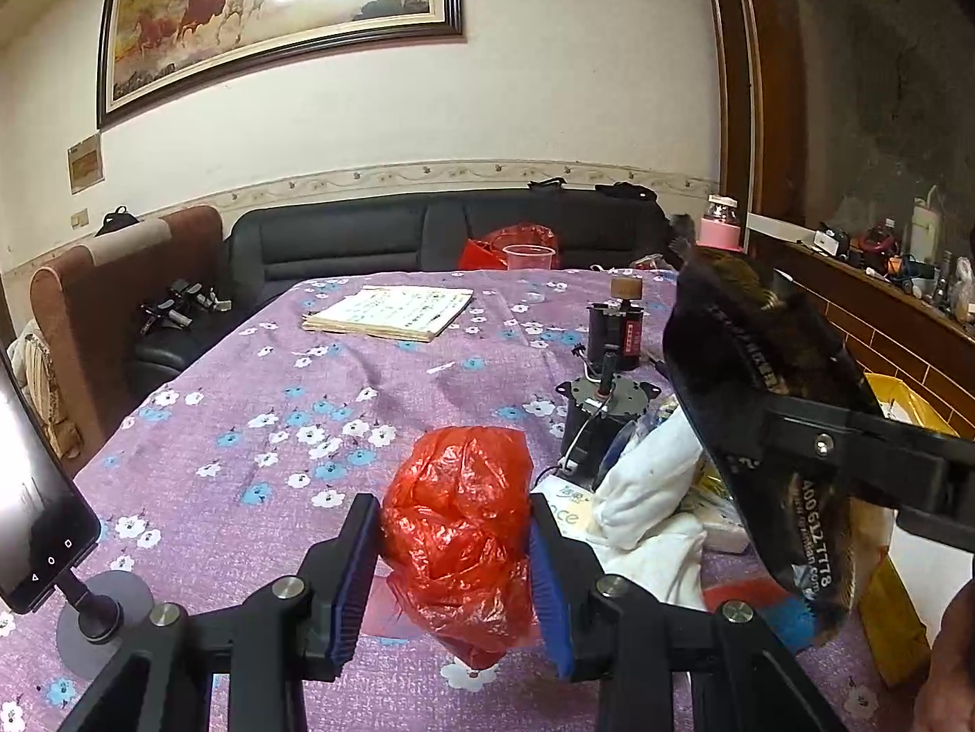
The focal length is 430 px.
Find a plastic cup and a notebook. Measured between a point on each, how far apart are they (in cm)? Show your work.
Plastic cup: at (527, 255), depth ~ 58.1 cm
Notebook: at (389, 312), depth ~ 57.8 cm
Difference in the image plane ~ 21.1 cm
Depth difference = 58.1 - 57.8 = 0.3 cm
Total distance = sqrt(difference in the image plane**2 + depth difference**2) = sqrt(21.1**2 + 0.3**2) = 21.1 cm
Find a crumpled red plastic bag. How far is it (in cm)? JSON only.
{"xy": [459, 537], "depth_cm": 9.8}
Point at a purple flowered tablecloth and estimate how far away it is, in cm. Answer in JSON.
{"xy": [286, 426], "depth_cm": 34.3}
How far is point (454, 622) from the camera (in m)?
0.09
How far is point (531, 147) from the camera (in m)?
1.54
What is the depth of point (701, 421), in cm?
10.1
